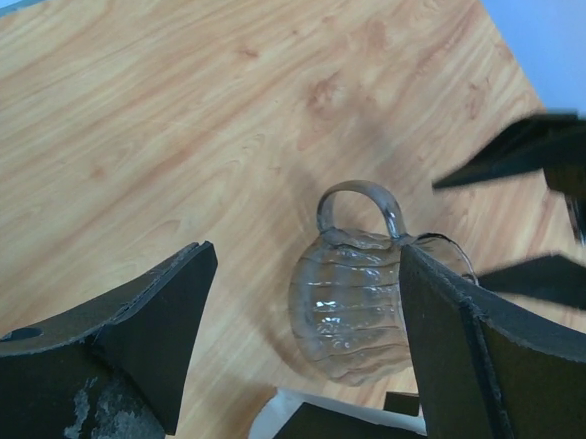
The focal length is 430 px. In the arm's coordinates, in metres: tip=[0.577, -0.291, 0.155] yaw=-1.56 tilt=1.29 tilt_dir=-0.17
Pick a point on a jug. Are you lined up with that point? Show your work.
Jug: at (346, 314)
Spot straight below the gripper: (178, 297)
Offset right in the image ≈ 0.102 m
Offset up in the image ≈ -0.006 m
Image right, in the arm's axes = (cos(yaw), sin(yaw)) = (cos(-1.56), sin(-1.56)) = (0.011, -1.000)
Image up, in the arm's axes = (-sin(yaw), cos(yaw)) = (1.000, 0.011)
Move = offset right * image right + offset up * image up = 0.102 * (0.011, -1.000) + (-0.006) * (1.000, 0.011) = (-0.005, -0.102) m
Goal = tip + move = (0.577, -0.291) + (-0.005, -0.102) = (0.572, -0.393) m
Distance to move = sqrt((-0.005)^2 + (-0.102)^2) = 0.102 m
Lined up (within 0.02 m)? 0.102 >= 0.02, so no
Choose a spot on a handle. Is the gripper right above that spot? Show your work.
Handle: at (367, 188)
Spot straight below the gripper: (178, 297)
Offset right in the image ≈ 0.093 m
Offset up in the image ≈ 0.069 m
Image right, in the arm's axes = (cos(yaw), sin(yaw)) = (cos(-1.56), sin(-1.56)) = (0.011, -1.000)
Image up, in the arm's axes = (-sin(yaw), cos(yaw)) = (1.000, 0.011)
Move = offset right * image right + offset up * image up = 0.093 * (0.011, -1.000) + 0.069 * (1.000, 0.011) = (0.070, -0.092) m
Goal = tip + move = (0.577, -0.291) + (0.070, -0.092) = (0.647, -0.383) m
Distance to move = sqrt(0.070^2 + (-0.092)^2) = 0.116 m
Lined up (within 0.02 m)? 0.116 >= 0.02, so no
